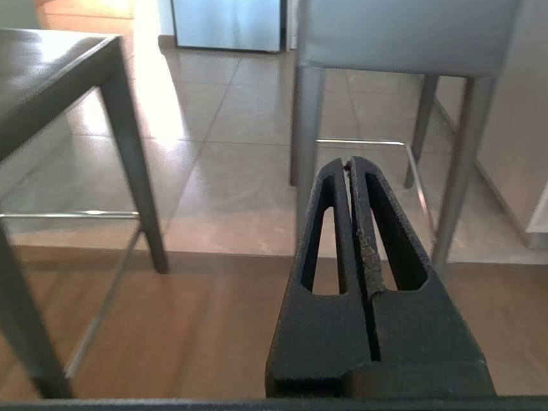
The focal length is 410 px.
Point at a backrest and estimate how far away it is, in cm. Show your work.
Pixel: (410, 11)
Endpoints: (300, 14), (515, 14)
Apparent size = 515 − 300 = 215 px
Actual size ≈ 36.8 cm
Distance = focal length × actual size / apparent size = 410 × 36.8 / 215 = 70.2 cm
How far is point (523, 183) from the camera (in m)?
1.109
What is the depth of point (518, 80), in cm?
115.9
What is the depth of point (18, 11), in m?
1.236
